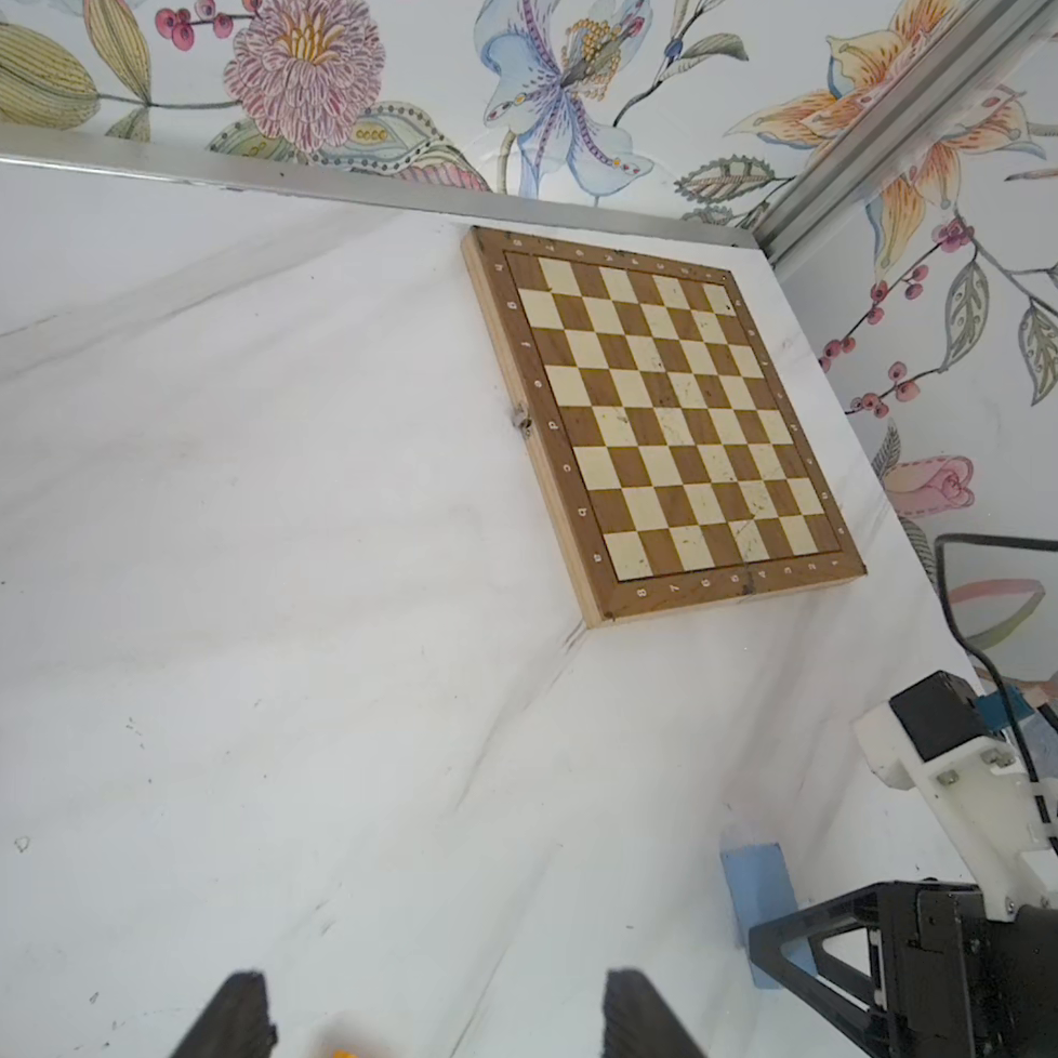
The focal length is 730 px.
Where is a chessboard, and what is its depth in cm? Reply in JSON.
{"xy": [675, 465], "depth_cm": 44.1}
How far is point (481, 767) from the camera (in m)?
0.327
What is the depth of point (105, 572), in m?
0.284
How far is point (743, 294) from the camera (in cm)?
57.3
